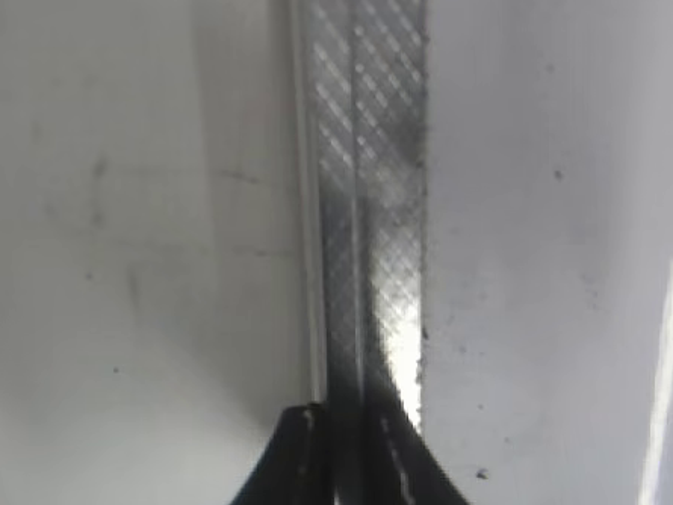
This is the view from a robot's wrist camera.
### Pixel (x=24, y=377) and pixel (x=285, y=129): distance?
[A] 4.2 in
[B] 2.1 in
[B] 2.1 in

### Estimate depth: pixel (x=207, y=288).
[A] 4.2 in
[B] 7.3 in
[A] 4.2 in

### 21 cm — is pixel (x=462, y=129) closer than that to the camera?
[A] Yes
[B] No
[A] Yes

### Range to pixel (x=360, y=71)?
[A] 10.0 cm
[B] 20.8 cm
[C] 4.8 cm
[A] 10.0 cm

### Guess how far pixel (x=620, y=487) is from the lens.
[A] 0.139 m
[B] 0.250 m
[A] 0.139 m

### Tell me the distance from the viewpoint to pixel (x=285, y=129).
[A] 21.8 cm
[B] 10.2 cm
[B] 10.2 cm

